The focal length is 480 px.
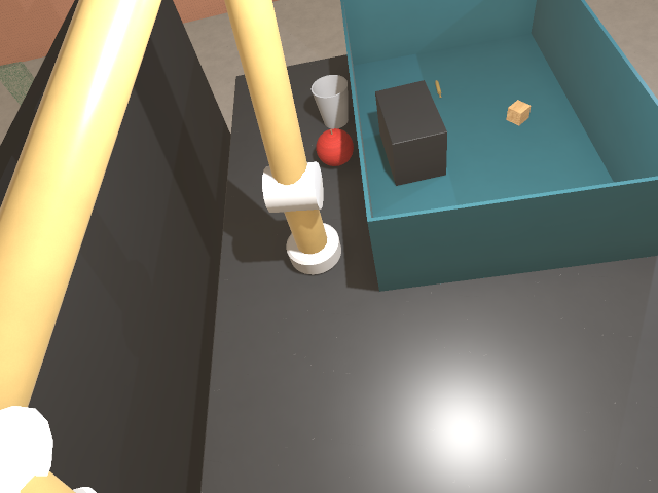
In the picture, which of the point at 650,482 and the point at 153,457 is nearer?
the point at 650,482

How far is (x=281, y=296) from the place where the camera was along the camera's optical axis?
2.509ft

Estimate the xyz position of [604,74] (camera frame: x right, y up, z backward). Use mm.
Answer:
(433, 271, -763)

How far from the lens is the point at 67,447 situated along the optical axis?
0.492 meters

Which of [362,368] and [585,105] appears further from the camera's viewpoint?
[585,105]

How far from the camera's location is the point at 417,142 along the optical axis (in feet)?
2.564

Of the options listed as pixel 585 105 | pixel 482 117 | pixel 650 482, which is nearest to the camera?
pixel 650 482

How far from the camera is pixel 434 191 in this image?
0.834 m

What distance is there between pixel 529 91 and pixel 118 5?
0.819m

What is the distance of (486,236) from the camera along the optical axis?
641 millimetres

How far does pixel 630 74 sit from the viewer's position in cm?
68.8

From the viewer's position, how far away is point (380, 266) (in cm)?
68.5

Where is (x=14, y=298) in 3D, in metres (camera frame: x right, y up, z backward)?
(-0.185, -0.031, -0.286)

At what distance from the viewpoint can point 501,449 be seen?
58.2cm

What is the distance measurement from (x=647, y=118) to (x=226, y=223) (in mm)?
670

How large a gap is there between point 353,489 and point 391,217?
13.12 inches

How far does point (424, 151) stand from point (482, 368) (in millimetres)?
358

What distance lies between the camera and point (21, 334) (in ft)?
0.940

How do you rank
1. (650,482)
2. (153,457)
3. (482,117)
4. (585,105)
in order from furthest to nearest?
1. (482,117)
2. (585,105)
3. (153,457)
4. (650,482)

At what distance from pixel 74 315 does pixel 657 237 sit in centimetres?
74.4

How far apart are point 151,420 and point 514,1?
1023 millimetres

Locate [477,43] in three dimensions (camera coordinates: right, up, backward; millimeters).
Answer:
(325, 444, -1061)
